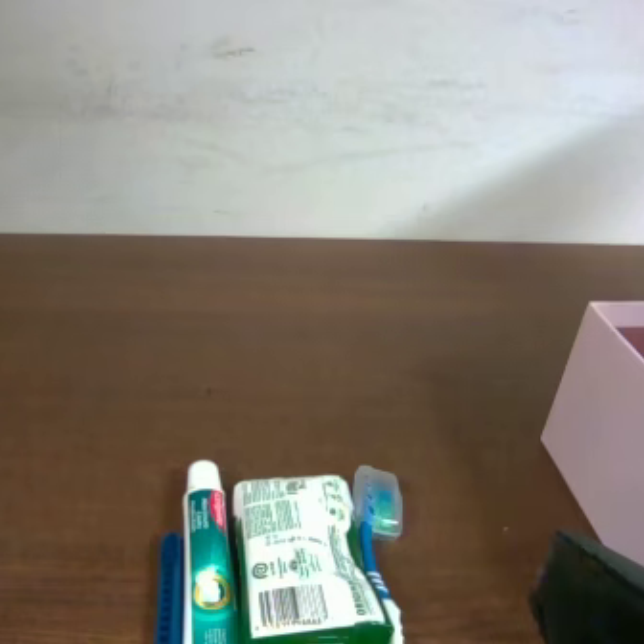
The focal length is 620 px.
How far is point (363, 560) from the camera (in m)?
0.271
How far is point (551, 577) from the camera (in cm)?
9.3
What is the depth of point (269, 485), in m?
0.298
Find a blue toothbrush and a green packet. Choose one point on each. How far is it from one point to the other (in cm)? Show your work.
Blue toothbrush: pixel (376, 485), depth ≈ 32.0 cm
Green packet: pixel (315, 623), depth ≈ 23.4 cm
Offset in the image plane ≈ 5.3 cm
Depth offset = 32.0 − 23.4 = 8.6 cm
Straight-line distance = √(offset in the image plane² + depth offset²) = √(5.3² + 8.6²) = 10.1 cm
